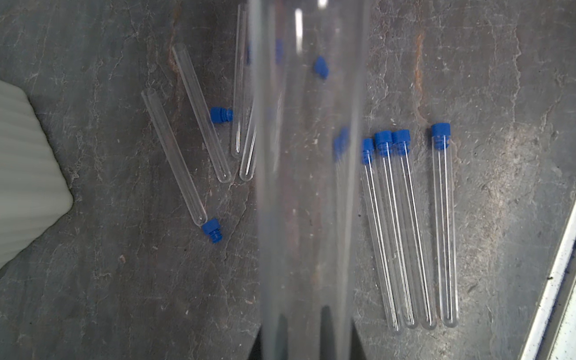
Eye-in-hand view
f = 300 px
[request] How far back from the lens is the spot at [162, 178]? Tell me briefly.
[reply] The estimated depth of the spot at [162, 178] from the camera is 32.2 cm.
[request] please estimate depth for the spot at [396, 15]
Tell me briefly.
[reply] The distance from the camera to the spot at [396, 15] is 27.5 cm.
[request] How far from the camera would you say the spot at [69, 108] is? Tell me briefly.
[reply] The estimated depth of the spot at [69, 108] from the camera is 35.8 cm.
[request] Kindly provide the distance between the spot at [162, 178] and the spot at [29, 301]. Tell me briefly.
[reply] As the crow flies, the spot at [162, 178] to the spot at [29, 301] is 20.2 cm.
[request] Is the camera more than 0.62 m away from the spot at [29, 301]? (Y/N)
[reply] N
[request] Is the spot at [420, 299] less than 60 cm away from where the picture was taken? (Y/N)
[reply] Y
